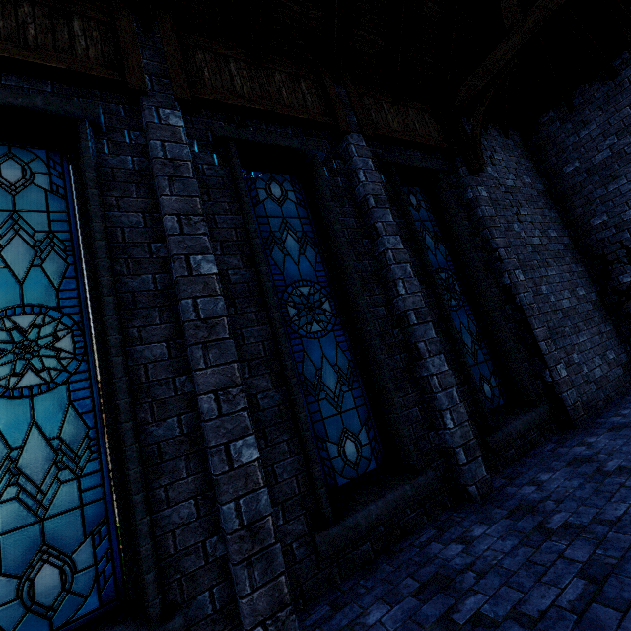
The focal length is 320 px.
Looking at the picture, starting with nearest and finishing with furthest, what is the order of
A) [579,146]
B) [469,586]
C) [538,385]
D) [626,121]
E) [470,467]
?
1. [469,586]
2. [470,467]
3. [538,385]
4. [626,121]
5. [579,146]

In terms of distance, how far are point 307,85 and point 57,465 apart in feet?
19.8

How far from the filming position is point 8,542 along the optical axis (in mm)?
2479

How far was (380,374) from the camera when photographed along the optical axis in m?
4.29

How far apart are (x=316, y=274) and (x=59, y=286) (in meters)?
3.01

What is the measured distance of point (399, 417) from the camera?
4105 mm

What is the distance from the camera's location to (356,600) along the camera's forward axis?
9.63 ft

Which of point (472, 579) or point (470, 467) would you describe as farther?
point (470, 467)

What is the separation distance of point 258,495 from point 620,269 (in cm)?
951

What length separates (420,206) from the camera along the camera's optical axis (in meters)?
6.39

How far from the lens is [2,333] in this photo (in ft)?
9.38

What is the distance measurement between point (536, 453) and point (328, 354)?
12.6 ft

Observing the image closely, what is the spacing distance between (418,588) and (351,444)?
152 cm

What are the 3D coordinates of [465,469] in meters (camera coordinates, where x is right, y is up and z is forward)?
(1.97, -2.02, 4.12)

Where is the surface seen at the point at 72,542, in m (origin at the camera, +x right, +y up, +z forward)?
(-2.03, -1.90, 2.64)

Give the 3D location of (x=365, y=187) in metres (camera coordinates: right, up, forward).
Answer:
(0.79, 2.03, 5.02)

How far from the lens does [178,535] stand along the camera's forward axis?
2781 mm

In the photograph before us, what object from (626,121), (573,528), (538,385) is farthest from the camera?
(626,121)

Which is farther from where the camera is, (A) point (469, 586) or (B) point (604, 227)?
(B) point (604, 227)

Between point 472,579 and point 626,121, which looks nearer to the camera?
point 472,579

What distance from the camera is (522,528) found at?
328cm

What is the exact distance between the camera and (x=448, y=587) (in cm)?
278

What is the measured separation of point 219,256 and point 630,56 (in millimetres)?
10021
